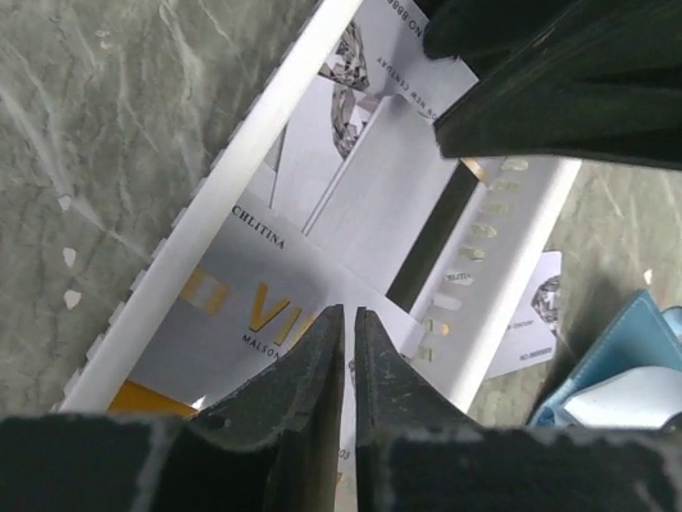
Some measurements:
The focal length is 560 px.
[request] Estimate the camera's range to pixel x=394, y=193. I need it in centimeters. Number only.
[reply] 17.4
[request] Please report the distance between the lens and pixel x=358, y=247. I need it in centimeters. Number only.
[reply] 16.8
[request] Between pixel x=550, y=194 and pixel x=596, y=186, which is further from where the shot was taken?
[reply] pixel x=596, y=186
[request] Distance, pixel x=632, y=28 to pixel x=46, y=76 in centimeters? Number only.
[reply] 13.3
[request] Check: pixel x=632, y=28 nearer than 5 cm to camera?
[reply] No
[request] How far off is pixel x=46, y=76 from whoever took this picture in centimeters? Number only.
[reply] 13.4
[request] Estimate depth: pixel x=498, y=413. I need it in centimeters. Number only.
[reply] 25.1
